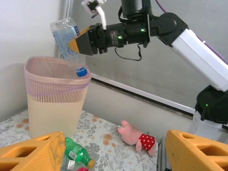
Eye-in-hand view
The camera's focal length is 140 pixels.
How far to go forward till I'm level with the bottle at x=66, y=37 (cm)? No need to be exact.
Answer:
30
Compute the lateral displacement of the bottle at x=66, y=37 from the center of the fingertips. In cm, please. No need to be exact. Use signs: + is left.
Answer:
12
